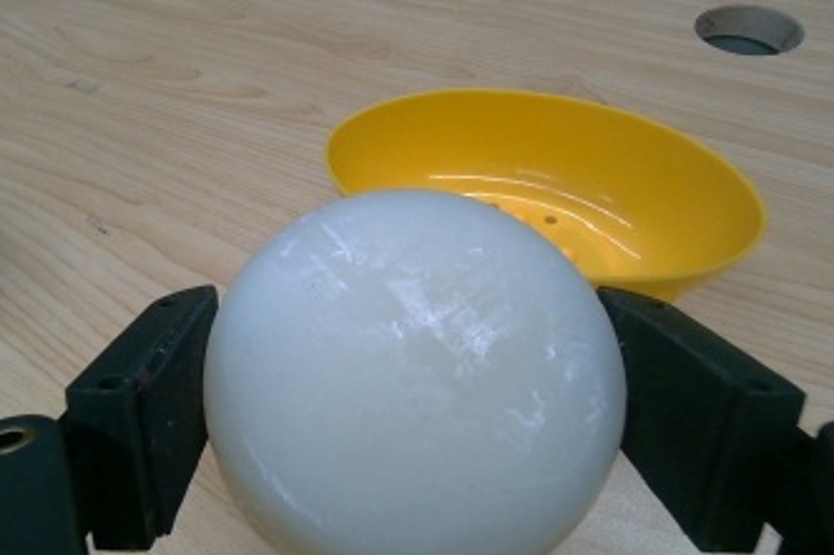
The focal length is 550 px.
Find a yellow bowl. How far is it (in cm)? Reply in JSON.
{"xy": [634, 177], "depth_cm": 17.6}
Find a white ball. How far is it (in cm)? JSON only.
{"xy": [418, 393], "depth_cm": 7.6}
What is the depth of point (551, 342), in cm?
8.0
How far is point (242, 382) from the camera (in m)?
0.08
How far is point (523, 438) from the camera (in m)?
0.07
